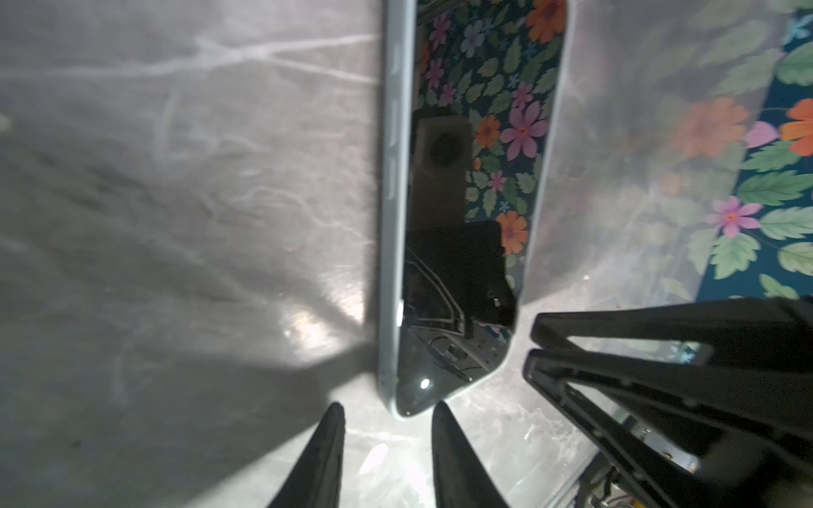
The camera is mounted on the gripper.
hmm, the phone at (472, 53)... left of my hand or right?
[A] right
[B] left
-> A
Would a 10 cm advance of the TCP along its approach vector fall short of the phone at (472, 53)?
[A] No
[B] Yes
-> A
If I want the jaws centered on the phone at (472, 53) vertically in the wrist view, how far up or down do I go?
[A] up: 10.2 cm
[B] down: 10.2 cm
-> A
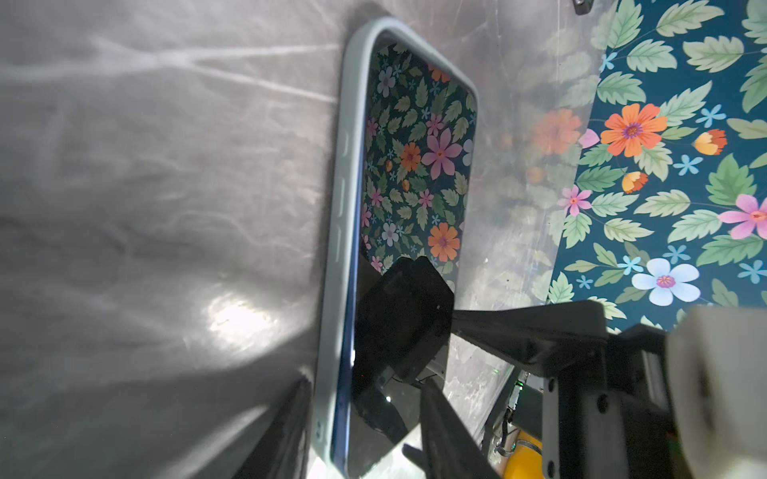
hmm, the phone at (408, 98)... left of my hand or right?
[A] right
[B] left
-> A
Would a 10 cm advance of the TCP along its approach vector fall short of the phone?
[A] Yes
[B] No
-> B
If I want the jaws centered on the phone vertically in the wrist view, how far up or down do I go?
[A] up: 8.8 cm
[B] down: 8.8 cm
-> A
